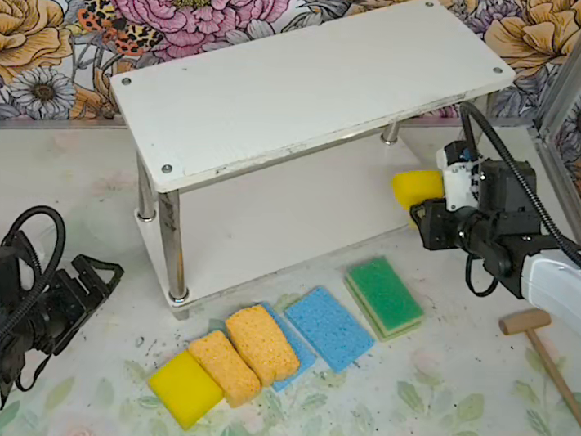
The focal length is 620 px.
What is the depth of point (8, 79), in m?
1.212
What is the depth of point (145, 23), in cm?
111.3
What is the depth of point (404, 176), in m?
0.961
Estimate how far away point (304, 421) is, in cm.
87.0
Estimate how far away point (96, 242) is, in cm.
106.7
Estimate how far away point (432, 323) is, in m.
0.964
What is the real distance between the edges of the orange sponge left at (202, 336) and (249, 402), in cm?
11.4
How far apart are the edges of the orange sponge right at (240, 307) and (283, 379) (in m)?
0.119
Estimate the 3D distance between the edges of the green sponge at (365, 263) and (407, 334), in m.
0.124
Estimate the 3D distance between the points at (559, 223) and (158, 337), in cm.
73.4
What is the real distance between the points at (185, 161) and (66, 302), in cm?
23.1
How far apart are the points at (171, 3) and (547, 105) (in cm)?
77.5
